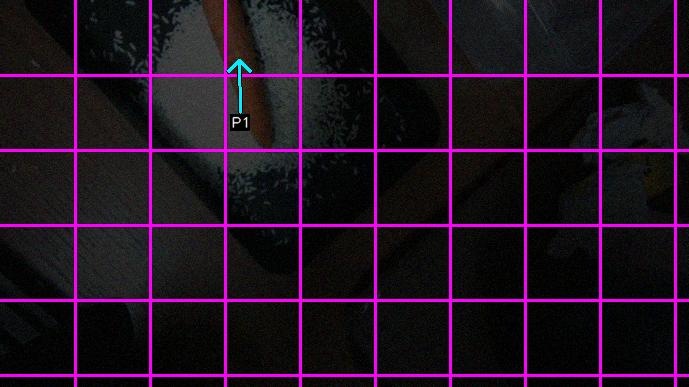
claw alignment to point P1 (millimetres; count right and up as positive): -52, 24
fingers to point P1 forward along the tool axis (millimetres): 229
